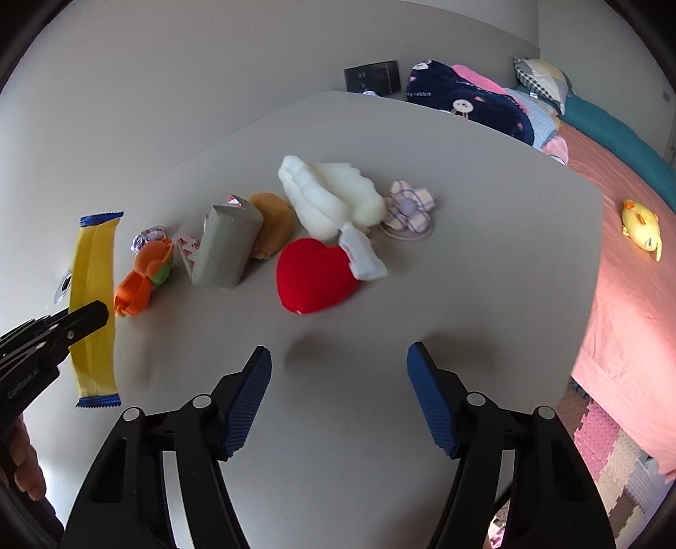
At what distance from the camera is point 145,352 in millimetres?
145

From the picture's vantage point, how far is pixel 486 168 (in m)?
0.202

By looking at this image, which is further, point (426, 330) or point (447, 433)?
point (426, 330)

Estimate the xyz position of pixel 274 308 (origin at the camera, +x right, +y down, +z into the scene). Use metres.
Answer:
(-0.038, 0.015, 0.151)

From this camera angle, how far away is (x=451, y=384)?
0.269ft

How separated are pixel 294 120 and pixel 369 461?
0.402 meters

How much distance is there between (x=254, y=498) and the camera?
3.58 inches

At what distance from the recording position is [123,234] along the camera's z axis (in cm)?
24.4

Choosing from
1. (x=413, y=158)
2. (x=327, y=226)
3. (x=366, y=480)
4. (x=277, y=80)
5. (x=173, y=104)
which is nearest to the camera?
(x=366, y=480)

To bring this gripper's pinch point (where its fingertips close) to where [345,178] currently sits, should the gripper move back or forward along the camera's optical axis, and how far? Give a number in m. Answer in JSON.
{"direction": "forward", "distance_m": 0.027}

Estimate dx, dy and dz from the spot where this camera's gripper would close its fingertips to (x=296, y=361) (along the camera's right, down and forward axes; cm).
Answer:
(-2.3, 0.4, 0.2)

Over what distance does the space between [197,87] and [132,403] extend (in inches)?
16.04

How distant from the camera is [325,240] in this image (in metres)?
0.148

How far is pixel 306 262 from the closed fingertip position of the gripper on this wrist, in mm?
51

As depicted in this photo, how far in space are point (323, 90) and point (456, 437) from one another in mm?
549

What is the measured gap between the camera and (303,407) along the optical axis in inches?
4.60

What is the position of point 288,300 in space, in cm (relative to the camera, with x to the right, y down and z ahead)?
(-2.6, 0.9, 13.4)

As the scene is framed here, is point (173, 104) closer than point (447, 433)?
No

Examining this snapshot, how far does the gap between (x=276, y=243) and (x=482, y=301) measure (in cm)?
13.4

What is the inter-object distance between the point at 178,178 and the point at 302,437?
0.352 meters

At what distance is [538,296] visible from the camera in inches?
5.02

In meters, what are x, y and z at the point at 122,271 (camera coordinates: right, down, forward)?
(-0.227, -0.012, 0.202)

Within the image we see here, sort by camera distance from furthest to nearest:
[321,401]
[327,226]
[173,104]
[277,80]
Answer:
[277,80] > [173,104] > [327,226] > [321,401]

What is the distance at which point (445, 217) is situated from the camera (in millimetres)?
172

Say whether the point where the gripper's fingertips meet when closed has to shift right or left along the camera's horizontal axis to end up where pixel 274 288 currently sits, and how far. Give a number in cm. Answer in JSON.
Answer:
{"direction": "left", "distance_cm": 4.1}

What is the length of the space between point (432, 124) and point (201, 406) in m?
0.348

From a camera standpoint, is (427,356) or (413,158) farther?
(413,158)
